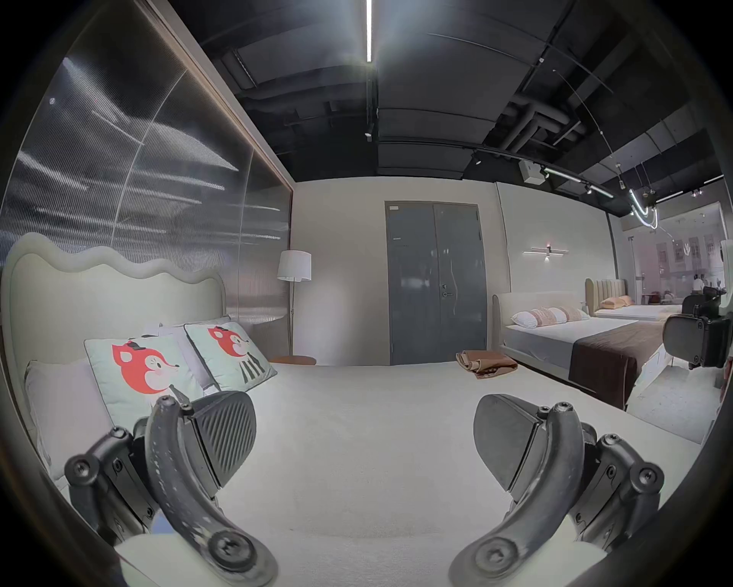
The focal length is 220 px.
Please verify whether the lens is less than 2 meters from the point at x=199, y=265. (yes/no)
yes

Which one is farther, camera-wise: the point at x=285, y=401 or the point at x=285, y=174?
I think the point at x=285, y=174.

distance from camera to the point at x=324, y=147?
3.04 meters, roughly.

